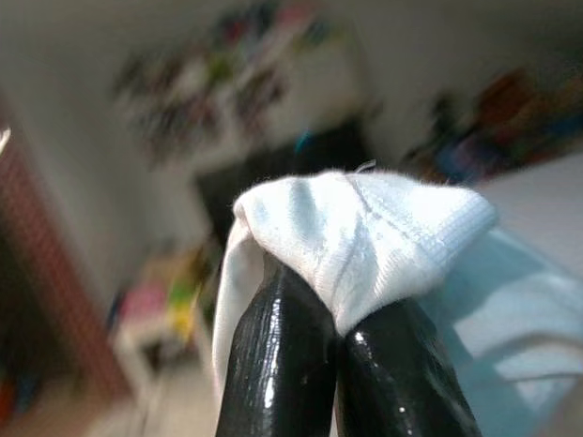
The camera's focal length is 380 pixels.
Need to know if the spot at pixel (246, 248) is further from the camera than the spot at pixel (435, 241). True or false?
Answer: True.
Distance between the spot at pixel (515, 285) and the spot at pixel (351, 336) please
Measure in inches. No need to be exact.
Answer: Approximately 2 in.
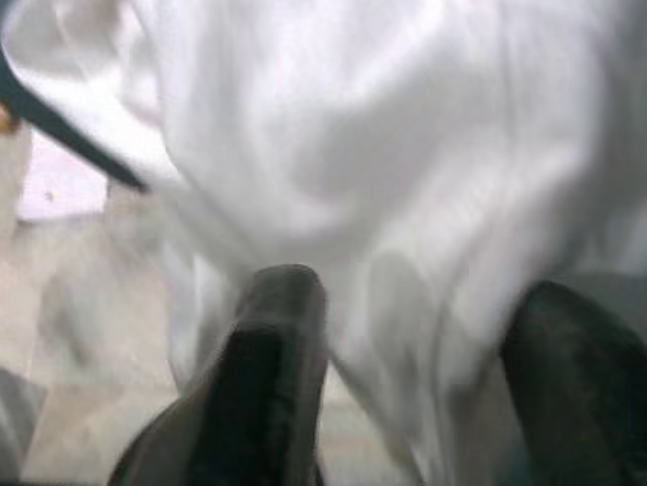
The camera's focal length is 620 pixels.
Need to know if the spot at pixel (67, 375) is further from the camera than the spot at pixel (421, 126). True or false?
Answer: True.
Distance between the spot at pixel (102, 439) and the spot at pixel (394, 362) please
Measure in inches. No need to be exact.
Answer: Approximately 34 in.
